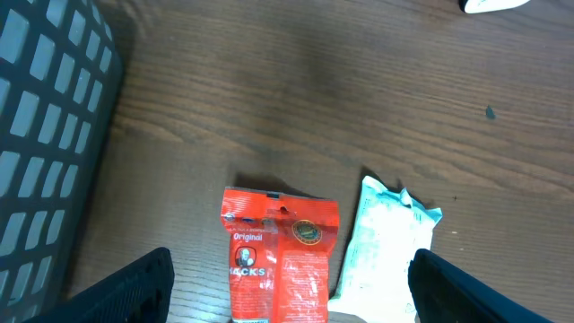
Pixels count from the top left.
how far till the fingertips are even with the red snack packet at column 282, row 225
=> Still 139 mm.
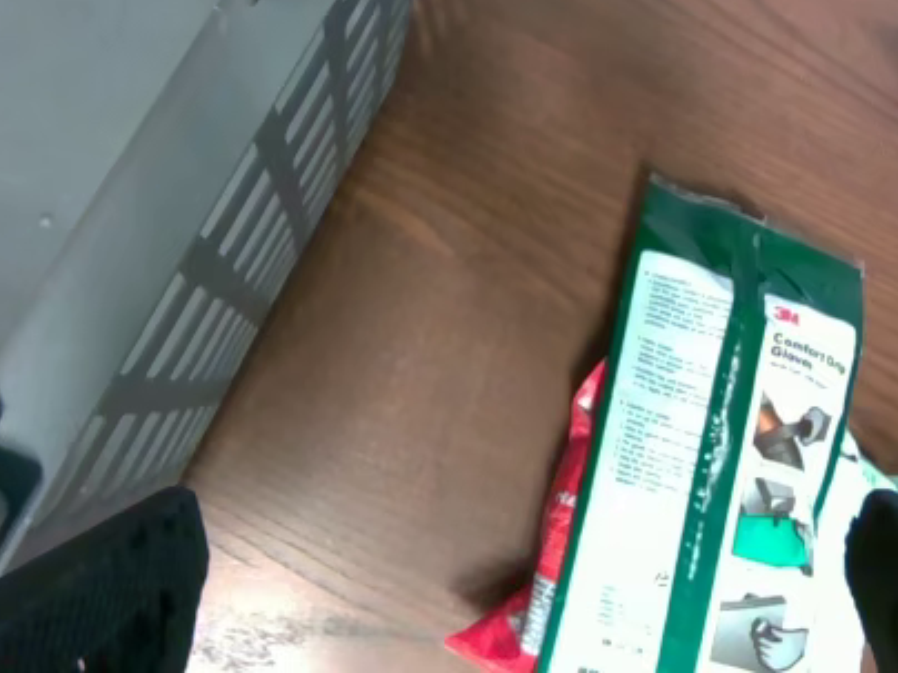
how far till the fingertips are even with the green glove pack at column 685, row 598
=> Still 159 mm.
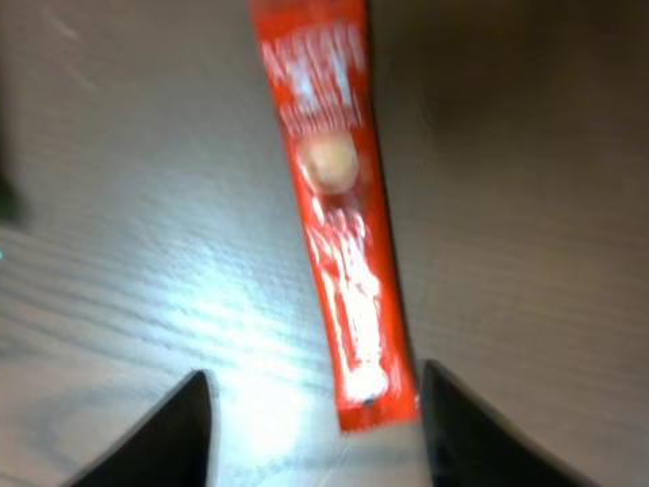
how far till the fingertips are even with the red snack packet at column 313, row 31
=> Still 81 mm.
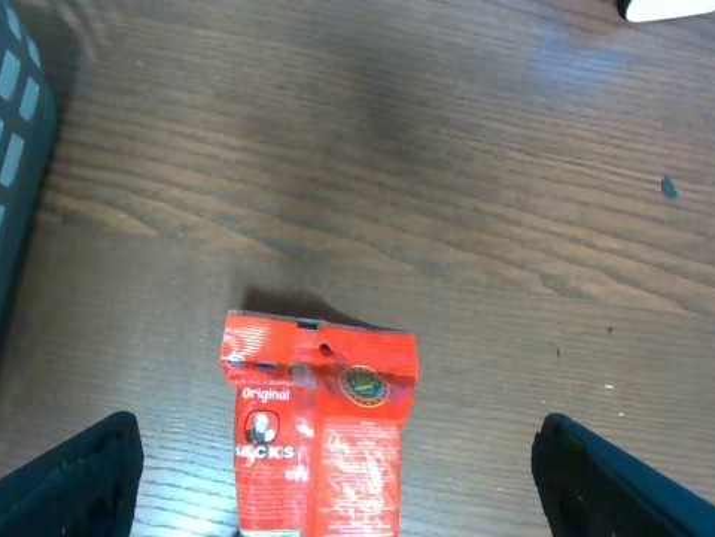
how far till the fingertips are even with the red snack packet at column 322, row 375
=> Still 135 mm.
